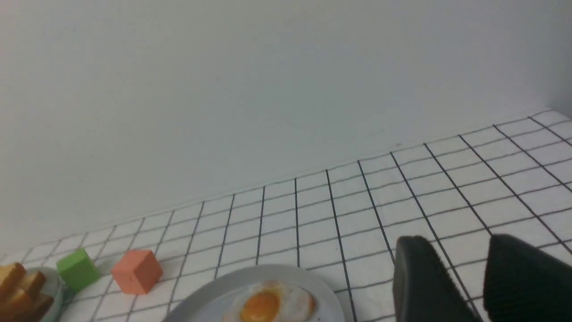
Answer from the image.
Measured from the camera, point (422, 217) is 445 millimetres away.
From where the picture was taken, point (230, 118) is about 566 millimetres away.
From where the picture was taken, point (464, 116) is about 572 millimetres away.
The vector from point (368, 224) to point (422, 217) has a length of 59 millimetres.
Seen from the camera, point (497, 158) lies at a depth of 501 millimetres.
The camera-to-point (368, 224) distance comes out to 461 millimetres.
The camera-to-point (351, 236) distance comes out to 452 millimetres.
